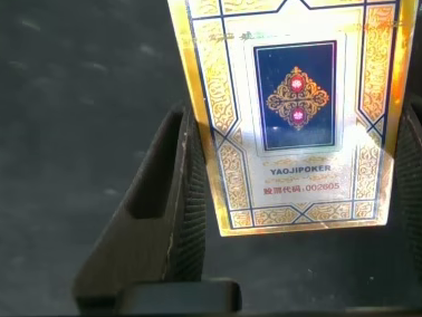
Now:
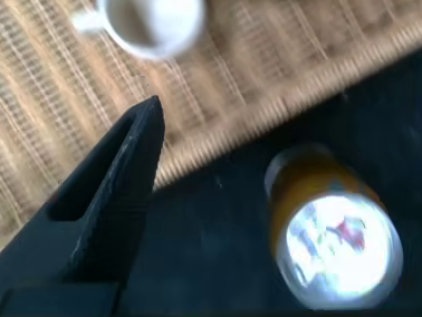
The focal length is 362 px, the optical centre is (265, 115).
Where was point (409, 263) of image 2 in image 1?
out of view
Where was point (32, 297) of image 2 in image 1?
on the gripper
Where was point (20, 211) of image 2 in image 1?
out of view
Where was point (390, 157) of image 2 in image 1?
out of view
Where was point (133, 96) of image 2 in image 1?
out of view
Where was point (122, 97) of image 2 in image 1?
out of view
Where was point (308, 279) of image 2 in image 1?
out of view
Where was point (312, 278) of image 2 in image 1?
out of view
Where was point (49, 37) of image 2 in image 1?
out of view
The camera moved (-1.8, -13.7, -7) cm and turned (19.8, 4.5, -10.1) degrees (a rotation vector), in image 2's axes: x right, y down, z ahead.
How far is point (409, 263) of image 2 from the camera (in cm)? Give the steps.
Same point in image 1: out of view, so can't triangulate
Depth by eye ~ 26.8 cm
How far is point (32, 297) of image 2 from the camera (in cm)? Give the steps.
Same point in image 1: it moves with the camera, so can't triangulate
Depth by eye ~ 5.9 cm
